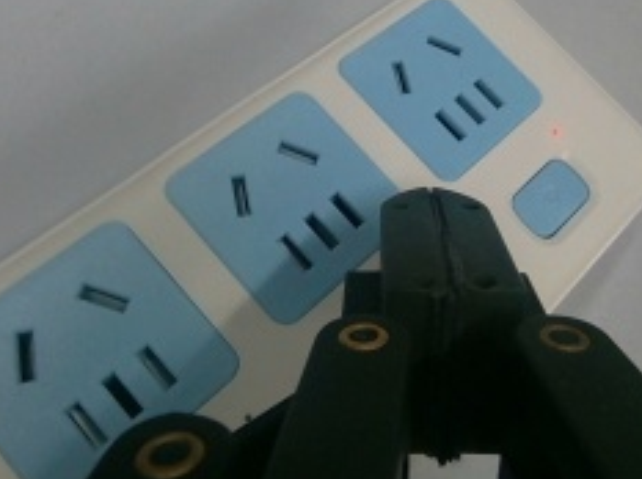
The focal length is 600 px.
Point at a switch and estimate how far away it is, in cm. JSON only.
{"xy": [552, 196], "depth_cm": 12.5}
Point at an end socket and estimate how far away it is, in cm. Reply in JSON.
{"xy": [442, 86], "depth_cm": 12.7}
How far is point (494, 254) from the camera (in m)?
0.084
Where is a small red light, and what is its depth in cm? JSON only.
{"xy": [563, 155], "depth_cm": 12.9}
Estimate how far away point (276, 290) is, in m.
0.104
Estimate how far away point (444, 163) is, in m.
0.121
